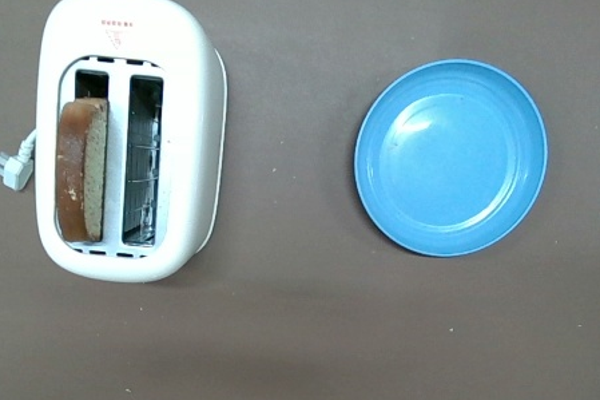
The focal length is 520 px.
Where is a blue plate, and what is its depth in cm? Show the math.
Pixel: (452, 138)
Opposite edges: (451, 60), (451, 256)
Span in the image = 256 - 60 = 196 px
Physical span: about 19.8 cm
Depth = focal length * physical span / span in the image = 520 * 19.8 / 196 = 52.5 cm
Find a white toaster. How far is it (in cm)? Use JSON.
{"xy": [128, 51], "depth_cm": 38.1}
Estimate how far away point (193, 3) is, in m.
0.52
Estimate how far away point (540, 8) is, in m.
0.52
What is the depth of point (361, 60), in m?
0.53
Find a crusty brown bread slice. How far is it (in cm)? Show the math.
Pixel: (82, 138)
Opposite edges: (76, 241), (84, 97)
Span in the image = sqrt((84 - 76)^2 + (241 - 97)^2) = 144 px
Physical span: about 10.2 cm
Depth = focal length * physical span / span in the image = 520 * 10.2 / 144 = 36.8 cm
